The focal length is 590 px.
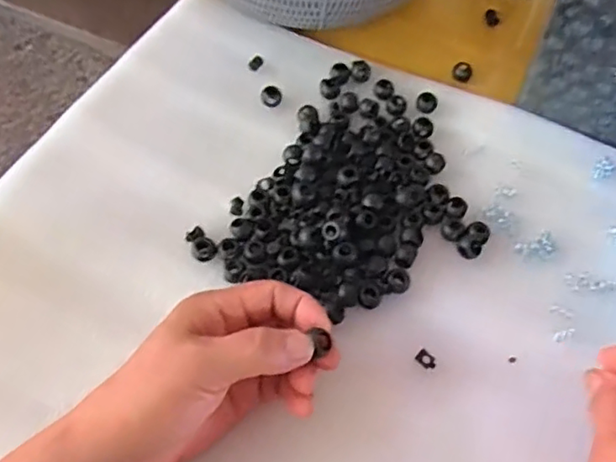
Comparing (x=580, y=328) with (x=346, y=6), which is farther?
(x=346, y=6)

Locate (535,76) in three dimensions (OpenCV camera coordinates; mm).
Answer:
(163, -111, 421)

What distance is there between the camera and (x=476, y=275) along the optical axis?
14.99 inches

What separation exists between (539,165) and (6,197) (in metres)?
0.358

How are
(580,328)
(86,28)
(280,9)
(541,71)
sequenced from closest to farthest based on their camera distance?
(580,328) → (541,71) → (280,9) → (86,28)

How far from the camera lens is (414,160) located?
0.415m

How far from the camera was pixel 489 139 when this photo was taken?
43.3cm

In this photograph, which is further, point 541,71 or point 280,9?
point 280,9

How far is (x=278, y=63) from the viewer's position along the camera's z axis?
46.8 cm

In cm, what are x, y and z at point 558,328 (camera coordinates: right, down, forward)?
(15.4, 6.0, 36.2)

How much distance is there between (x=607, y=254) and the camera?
390 mm

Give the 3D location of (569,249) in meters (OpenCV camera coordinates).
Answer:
(0.173, 0.013, 0.390)

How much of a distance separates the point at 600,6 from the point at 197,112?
0.286 metres

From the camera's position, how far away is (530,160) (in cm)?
42.4

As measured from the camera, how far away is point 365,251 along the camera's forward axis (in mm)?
369

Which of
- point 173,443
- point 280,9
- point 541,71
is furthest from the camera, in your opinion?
point 280,9

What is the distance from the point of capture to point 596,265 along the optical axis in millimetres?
386

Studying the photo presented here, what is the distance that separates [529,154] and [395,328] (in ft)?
0.559

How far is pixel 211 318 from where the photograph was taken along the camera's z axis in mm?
300

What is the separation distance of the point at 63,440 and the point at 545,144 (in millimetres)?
365

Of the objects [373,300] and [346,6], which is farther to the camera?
[346,6]

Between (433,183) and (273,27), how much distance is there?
193 millimetres

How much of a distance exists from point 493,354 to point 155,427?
0.201 metres
